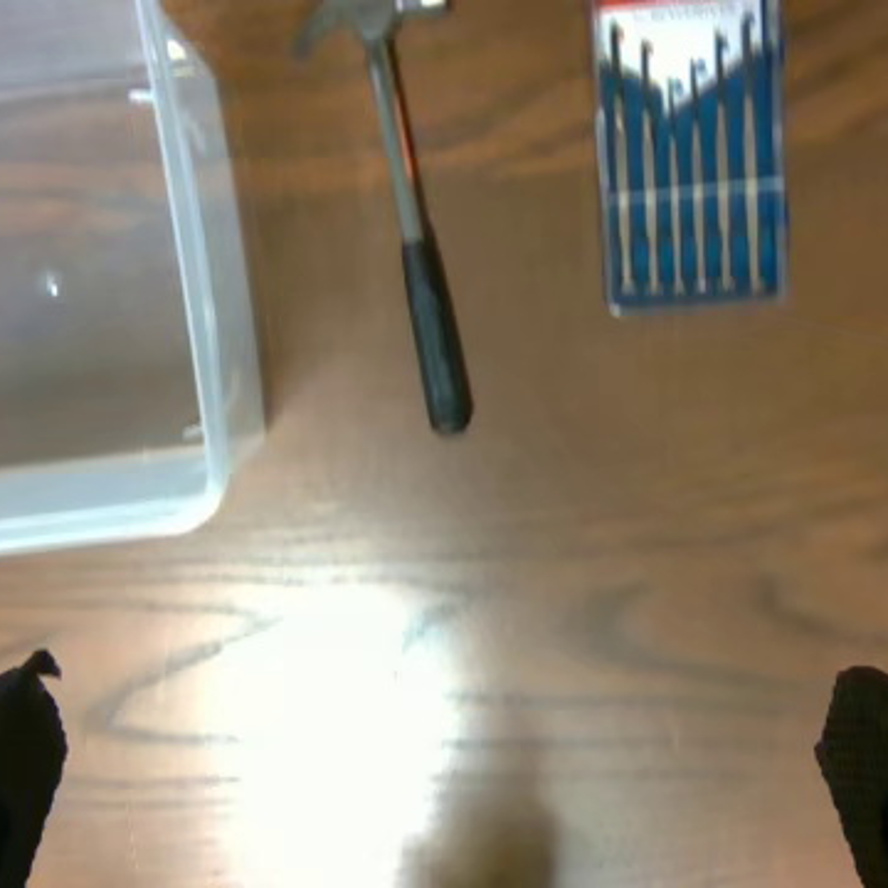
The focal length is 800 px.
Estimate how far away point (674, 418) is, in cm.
34.2
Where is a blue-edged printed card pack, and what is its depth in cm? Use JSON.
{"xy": [684, 50], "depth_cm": 31.7}
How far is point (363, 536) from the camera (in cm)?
35.8
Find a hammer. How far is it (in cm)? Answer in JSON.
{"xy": [437, 378], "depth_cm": 34.0}
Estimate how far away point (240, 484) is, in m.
0.357
